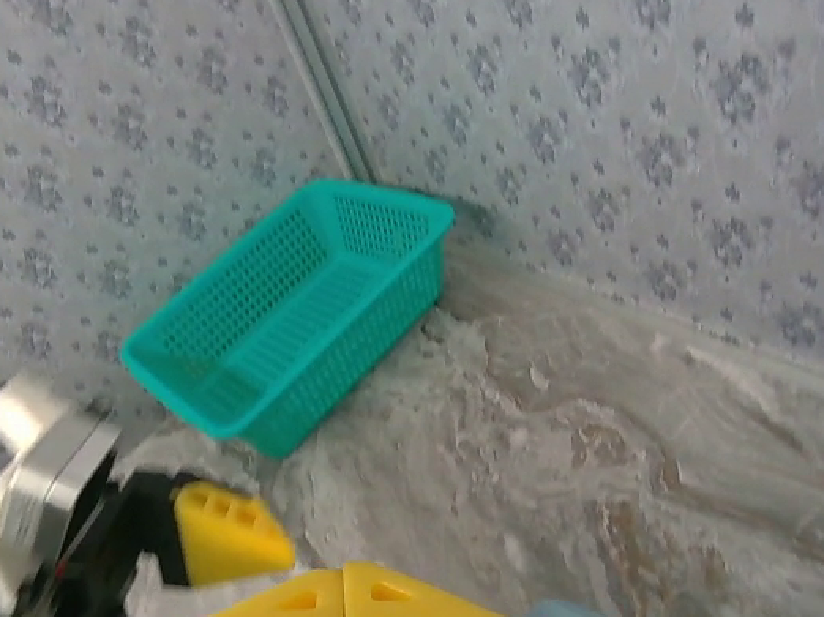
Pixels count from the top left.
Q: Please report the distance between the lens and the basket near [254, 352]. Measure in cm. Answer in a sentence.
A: Relative to the camera, the basket near [254, 352] sits at a depth of 79.3 cm.
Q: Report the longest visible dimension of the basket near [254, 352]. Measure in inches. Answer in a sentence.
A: Measured along its longest side, the basket near [254, 352] is about 14.0 in.
